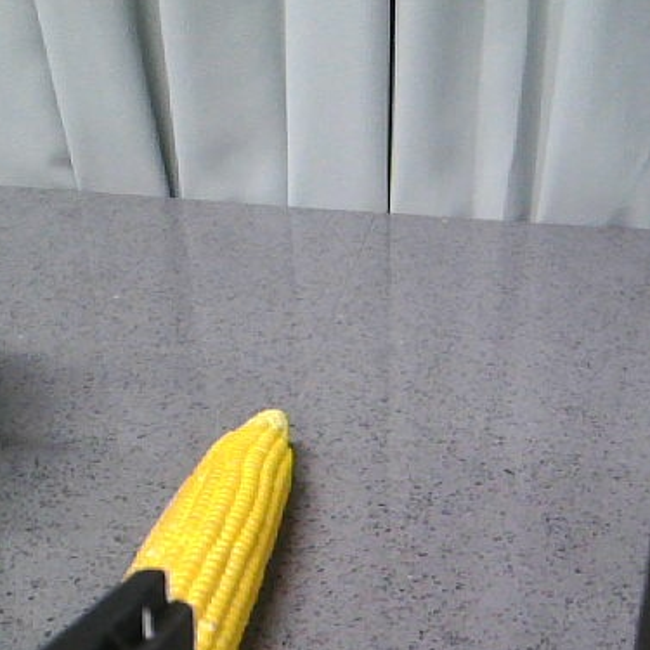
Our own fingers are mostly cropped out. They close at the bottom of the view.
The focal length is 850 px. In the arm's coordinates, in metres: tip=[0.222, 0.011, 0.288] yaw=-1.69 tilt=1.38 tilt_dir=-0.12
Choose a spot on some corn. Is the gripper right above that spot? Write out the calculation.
Corn: pixel (214, 538)
Spot straight below the gripper: below the picture
Error right in the picture ≈ -0.077 m
Error up in the picture ≈ 0.170 m
Picture right, in the arm's axes = (cos(yaw), sin(yaw)) = (cos(-1.69), sin(-1.69)) = (-0.119, -0.993)
Picture up, in the arm's axes = (-sin(yaw), cos(yaw)) = (0.993, -0.119)
Move = error right × picture right + error up × picture up = -0.077 × (-0.119, -0.993) + 0.170 × (0.993, -0.119) = (0.178, 0.056) m
Target = tip + move = (0.222, 0.011) + (0.178, 0.056) = (0.400, 0.067) m
Distance to move = √(0.178² + 0.056²) = 0.187 m
Lined up (within 0.02 m)? 0.187 ≥ 0.02, so no
